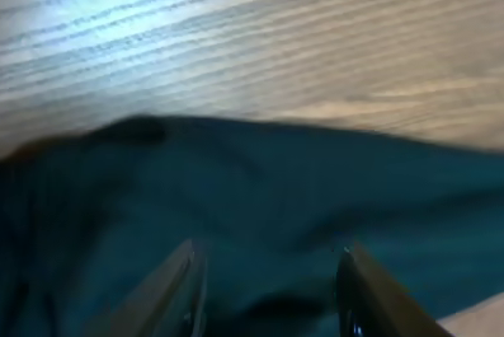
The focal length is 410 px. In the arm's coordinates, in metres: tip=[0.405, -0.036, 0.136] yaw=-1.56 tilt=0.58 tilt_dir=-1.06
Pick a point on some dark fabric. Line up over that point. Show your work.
Dark fabric: at (17, 242)
Where the gripper would land: (134, 131)
Gap right in the image ≈ -0.060 m
Gap up in the image ≈ -0.049 m
Image right, in the arm's axes = (cos(yaw), sin(yaw)) = (cos(-1.56), sin(-1.56)) = (0.011, -1.000)
Image up, in the arm's axes = (-sin(yaw), cos(yaw)) = (1.000, 0.011)
Move = gap right × image right + gap up × image up = -0.060 × (0.011, -1.000) + (-0.049) × (1.000, 0.011) = (-0.050, 0.059) m
Goal = tip + move = (0.405, -0.036) + (-0.050, 0.059) = (0.355, 0.023) m
Distance to move = √((-0.050)² + 0.059²) = 0.077 m
Lined up before the move (within 0.02 m)? 0.077 ≥ 0.02, so no
